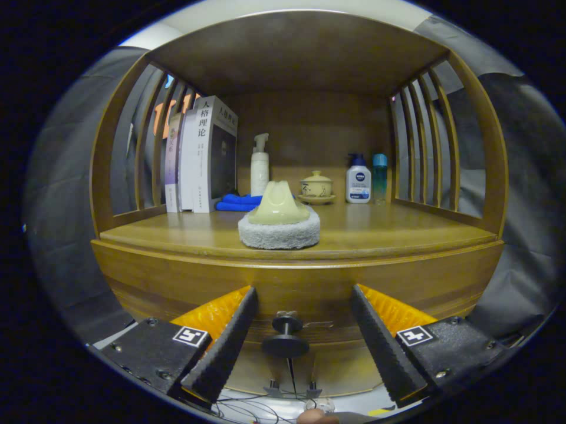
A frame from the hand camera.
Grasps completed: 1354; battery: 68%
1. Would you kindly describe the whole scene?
A wide-angle view shows an open wooden cabinet with slatted sides, holding upright books, several bottles, a lidded bowl and something blue. A pale yellow object sits on a fuzzy grey base near the front edge. Two gripper fingers with orange and black parts reach in from below, on either side of a dark round knob.
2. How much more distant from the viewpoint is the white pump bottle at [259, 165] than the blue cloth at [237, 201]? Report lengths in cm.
8.4 centimetres
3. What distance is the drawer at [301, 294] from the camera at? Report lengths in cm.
13.3 centimetres
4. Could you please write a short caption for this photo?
A robot gripper faces a wooden cabinet holding books, bottles and a small lidded bowl.
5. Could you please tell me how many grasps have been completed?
1354 grasps
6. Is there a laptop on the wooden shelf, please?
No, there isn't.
